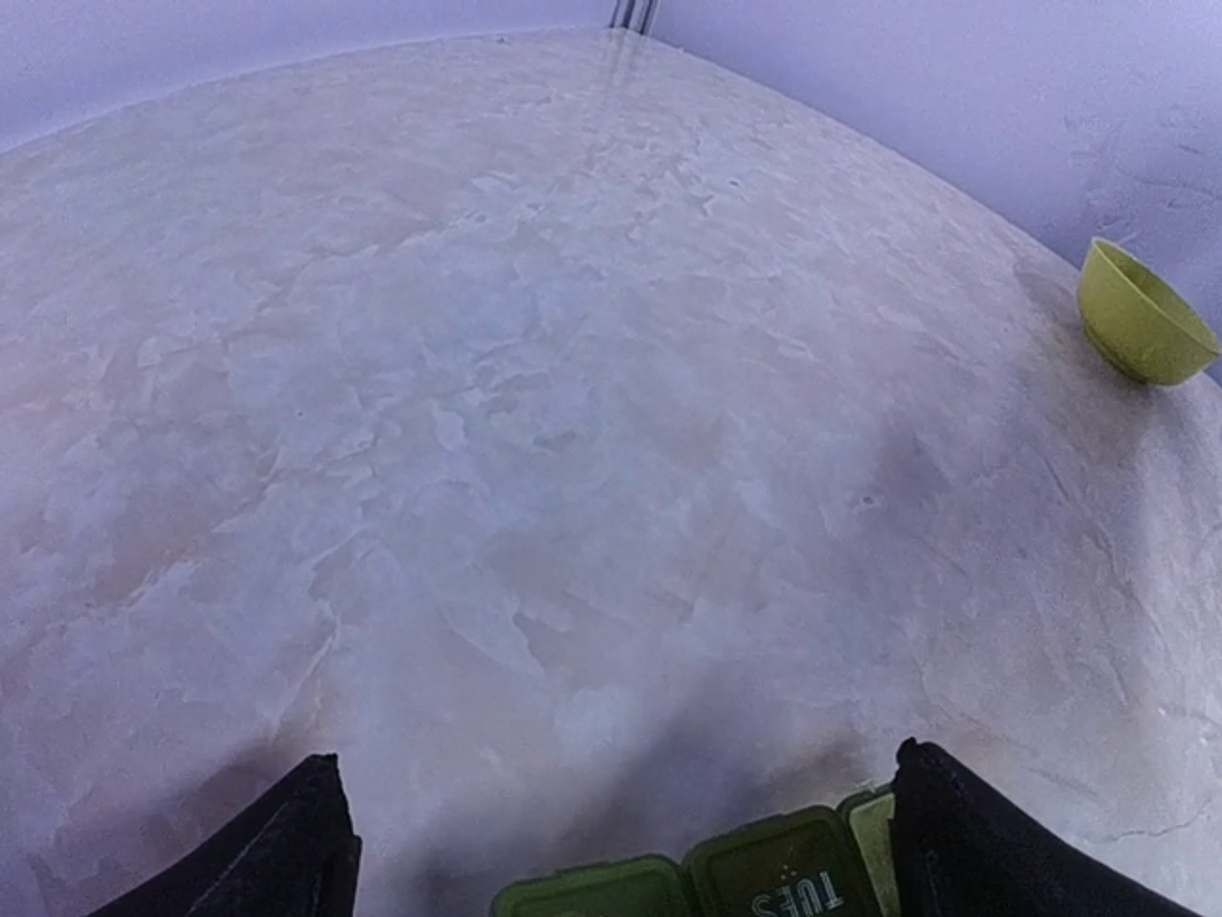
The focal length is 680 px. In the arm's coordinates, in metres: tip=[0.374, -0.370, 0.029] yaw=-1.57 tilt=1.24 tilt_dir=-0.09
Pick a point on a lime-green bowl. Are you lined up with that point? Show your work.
Lime-green bowl: at (1148, 333)
Where the gripper would land if it went straight down: (590, 826)
Gap right in the image ~ 0.310 m
Gap up in the image ~ 0.227 m
Image right, in the arm's axes = (cos(yaw), sin(yaw)) = (cos(-1.57), sin(-1.57)) = (0.001, -1.000)
Image up, in the arm's axes = (-sin(yaw), cos(yaw)) = (1.000, 0.001)
Move = gap right * image right + gap up * image up = 0.310 * (0.001, -1.000) + 0.227 * (1.000, 0.001) = (0.227, -0.310) m
New position = tip + move = (0.374, -0.370) + (0.227, -0.310) = (0.601, -0.680) m
Distance to move = sqrt(0.227**2 + (-0.310)**2) = 0.384 m
Lined up (within 0.02 m)? 0.384 >= 0.02, so no
